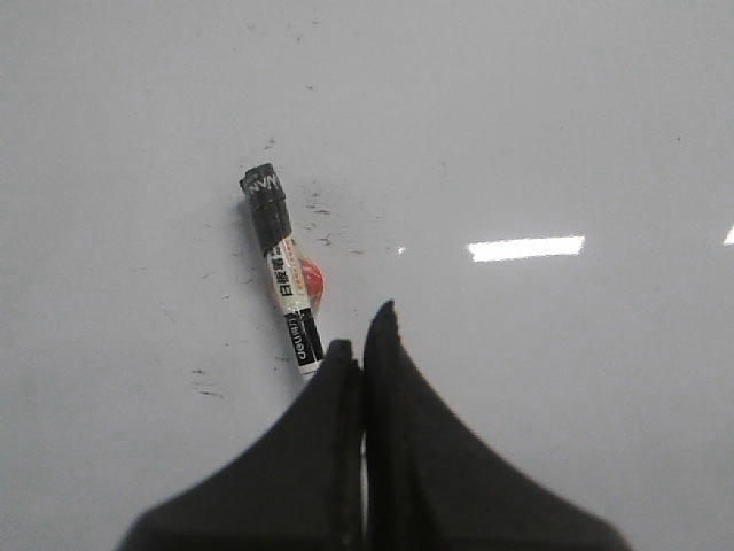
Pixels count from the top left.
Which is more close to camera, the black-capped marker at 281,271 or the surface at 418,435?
The surface at 418,435.
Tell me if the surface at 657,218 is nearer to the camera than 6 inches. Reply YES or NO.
NO.
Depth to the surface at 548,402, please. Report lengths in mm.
Roughly 316 millimetres.
